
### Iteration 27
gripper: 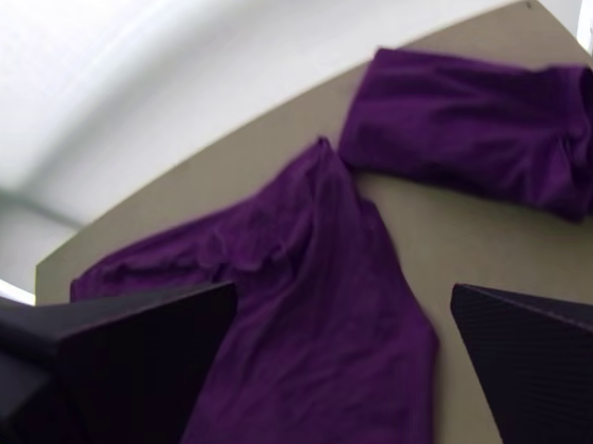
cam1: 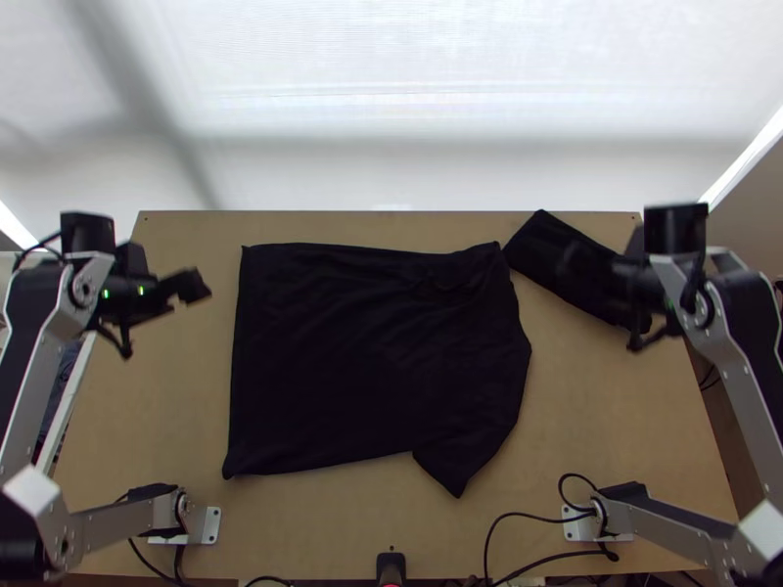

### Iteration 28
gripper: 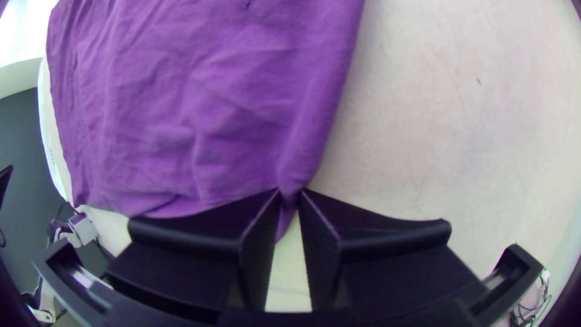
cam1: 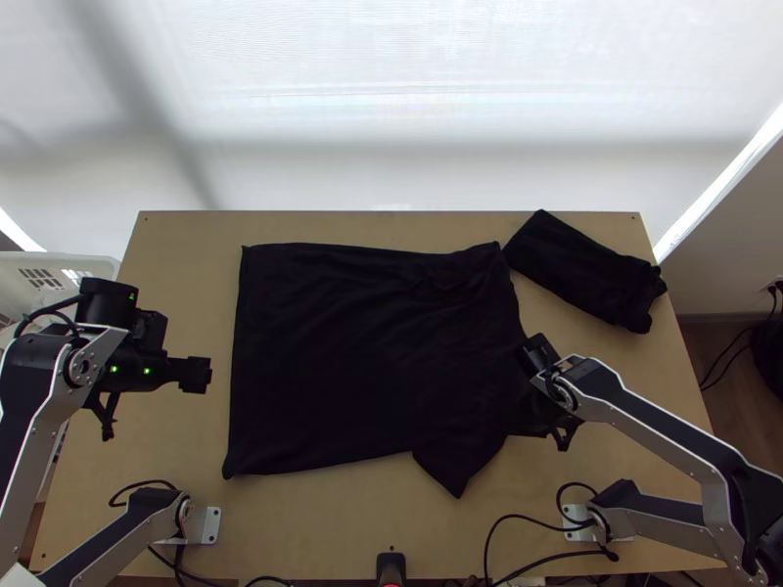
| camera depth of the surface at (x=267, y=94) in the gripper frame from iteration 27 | 60.5 cm |
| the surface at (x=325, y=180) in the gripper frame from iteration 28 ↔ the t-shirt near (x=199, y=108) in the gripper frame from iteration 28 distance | 7.7 cm |
